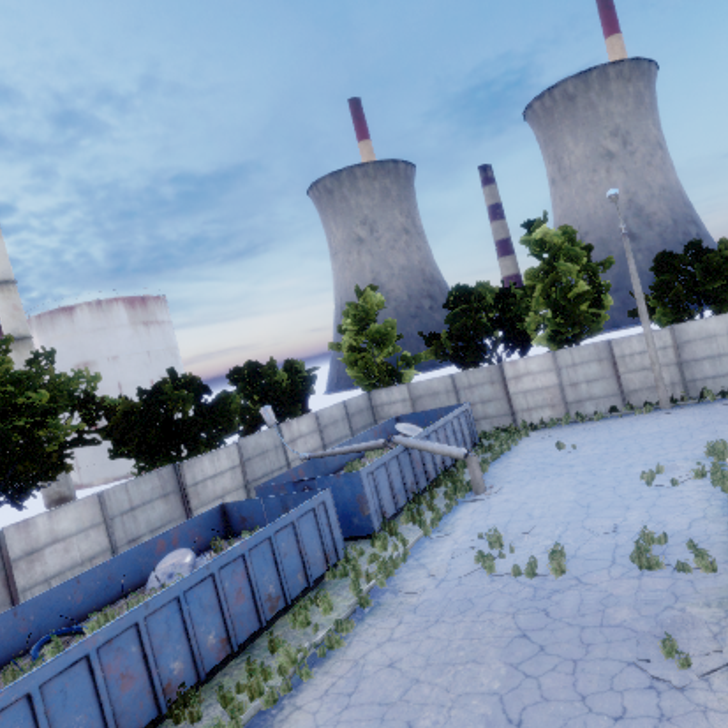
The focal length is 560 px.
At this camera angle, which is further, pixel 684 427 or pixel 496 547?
pixel 684 427

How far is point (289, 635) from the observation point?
13462 millimetres

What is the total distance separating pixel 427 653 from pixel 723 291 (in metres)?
26.1

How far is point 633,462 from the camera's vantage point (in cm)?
1895

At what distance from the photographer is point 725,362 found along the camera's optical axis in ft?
82.3

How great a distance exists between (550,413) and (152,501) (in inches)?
770

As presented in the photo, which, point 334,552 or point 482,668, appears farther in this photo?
point 334,552

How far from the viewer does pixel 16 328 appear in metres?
49.2

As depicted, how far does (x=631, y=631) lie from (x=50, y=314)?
58.7 metres

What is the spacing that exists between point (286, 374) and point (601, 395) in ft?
56.2

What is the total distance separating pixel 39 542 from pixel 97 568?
287 centimetres

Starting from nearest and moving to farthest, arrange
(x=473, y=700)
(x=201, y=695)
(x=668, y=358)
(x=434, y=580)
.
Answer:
1. (x=473, y=700)
2. (x=201, y=695)
3. (x=434, y=580)
4. (x=668, y=358)

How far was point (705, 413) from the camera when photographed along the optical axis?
22808 mm

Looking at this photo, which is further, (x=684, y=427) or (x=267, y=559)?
(x=684, y=427)

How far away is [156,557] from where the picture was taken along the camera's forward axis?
16807 mm

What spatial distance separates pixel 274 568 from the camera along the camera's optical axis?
47.7ft

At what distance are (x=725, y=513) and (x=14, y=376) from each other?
23260 millimetres

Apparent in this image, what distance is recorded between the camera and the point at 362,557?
56.4ft

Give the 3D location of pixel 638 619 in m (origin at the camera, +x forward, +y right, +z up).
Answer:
(9.93, 5.06, -4.69)

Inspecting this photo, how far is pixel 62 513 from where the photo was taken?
17.7 m

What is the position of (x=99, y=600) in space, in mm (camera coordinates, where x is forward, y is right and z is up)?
(15211, -6619, -6015)

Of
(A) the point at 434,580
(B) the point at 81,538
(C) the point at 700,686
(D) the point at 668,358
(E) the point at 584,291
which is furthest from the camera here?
(E) the point at 584,291

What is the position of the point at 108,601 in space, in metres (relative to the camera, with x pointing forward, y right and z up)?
(15.40, -6.48, -6.14)
